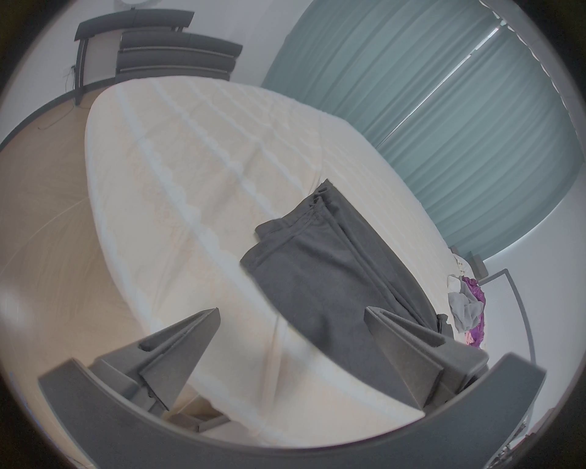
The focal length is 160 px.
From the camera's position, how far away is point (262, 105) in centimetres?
34.6

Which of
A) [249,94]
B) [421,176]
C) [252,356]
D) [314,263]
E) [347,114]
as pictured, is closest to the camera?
[252,356]

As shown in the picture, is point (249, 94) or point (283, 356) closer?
point (283, 356)

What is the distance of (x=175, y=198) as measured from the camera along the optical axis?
0.404ft

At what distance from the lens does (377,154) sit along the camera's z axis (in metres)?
0.88

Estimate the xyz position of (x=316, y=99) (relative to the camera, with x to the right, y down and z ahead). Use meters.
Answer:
(0.253, -1.450, 1.368)

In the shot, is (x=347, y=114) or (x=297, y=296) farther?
(x=347, y=114)

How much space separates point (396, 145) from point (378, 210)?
4.383 feet

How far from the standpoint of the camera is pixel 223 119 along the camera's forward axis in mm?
222

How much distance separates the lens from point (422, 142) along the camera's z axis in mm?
1025

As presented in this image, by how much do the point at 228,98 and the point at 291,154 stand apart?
22.0cm

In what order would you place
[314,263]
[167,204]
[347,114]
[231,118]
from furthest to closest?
[347,114]
[231,118]
[314,263]
[167,204]

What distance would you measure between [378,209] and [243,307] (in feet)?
1.20

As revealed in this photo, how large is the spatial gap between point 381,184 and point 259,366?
604 mm

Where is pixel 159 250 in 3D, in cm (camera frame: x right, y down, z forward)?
(-10.2, 1.2, 9.9)

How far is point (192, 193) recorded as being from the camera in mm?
134

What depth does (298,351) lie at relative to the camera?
0.11m

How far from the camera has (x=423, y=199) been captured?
1.23 m

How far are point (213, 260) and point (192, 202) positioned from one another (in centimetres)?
5.9

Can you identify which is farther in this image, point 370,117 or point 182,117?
point 370,117

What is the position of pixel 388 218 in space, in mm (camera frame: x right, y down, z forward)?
(251, -42, 374)

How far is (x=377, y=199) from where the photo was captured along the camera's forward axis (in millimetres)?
399

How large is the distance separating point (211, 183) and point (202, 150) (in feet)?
0.19
